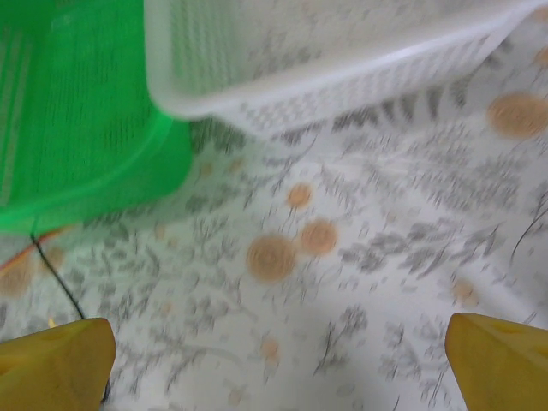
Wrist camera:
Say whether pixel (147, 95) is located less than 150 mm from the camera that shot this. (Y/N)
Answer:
N.
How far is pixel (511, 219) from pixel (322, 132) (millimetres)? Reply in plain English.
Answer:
I get 155 mm.
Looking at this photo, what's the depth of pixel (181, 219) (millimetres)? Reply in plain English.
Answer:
Somewhere near 297 mm.
